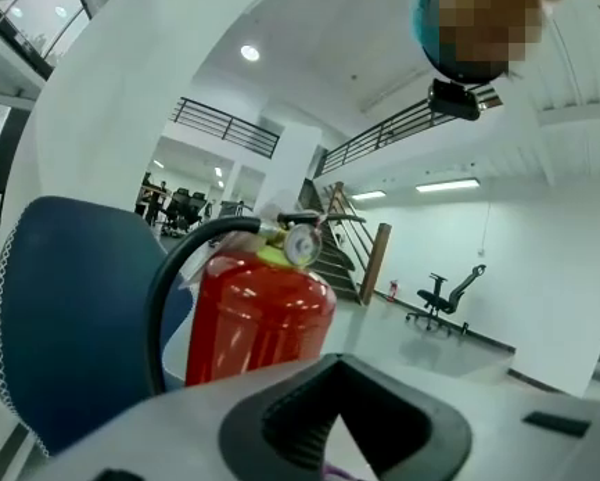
What's the as-the-crow-flies distance from the surface at x=337, y=182 to the office chair at x=442, y=304? Answer: Around 3.37 m
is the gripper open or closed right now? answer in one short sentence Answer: the gripper looks open, with a gap between its dark fingers.
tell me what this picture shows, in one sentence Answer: a wide-angle view of a bright white office space with a red fire extinguisher up close, a blue chair back on the left, a staircase and railings behind, and a black desk chair by the right wall.
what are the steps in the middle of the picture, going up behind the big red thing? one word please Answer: stairs
